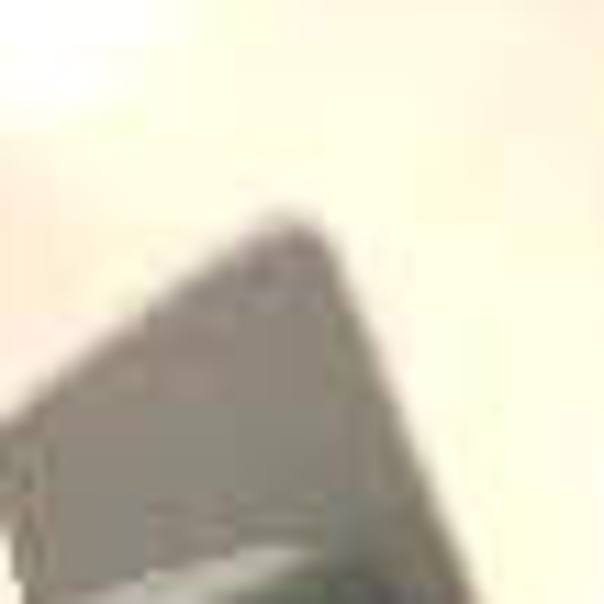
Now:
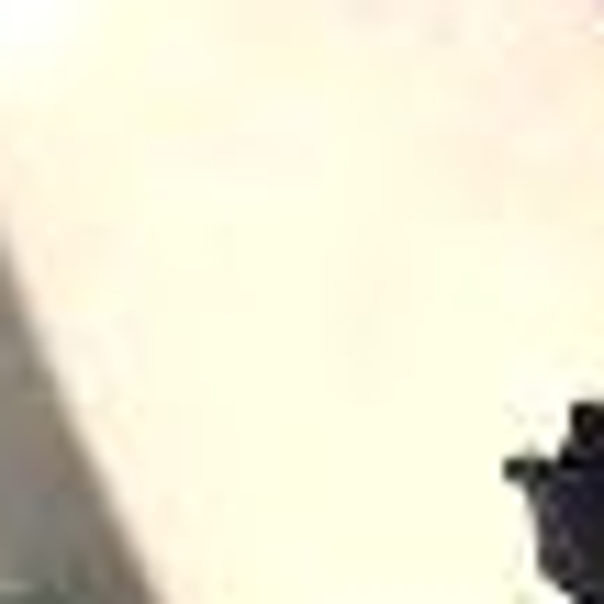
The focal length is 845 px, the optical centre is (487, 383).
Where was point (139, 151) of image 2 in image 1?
[496, 248]
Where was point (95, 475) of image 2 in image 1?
[413, 464]
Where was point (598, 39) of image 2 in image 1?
out of view
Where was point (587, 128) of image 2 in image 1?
out of view
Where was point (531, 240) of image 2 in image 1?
out of view
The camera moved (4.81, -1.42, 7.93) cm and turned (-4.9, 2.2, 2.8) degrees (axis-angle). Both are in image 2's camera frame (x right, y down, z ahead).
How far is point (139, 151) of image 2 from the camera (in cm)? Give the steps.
Match in image 1: (496, 248)
Lens distortion: too large to triangulate
Estimated depth: about 12.8 cm
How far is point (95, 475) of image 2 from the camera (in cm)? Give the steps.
Match in image 1: (413, 464)
Lens distortion: too large to triangulate
Estimated depth: about 15.8 cm
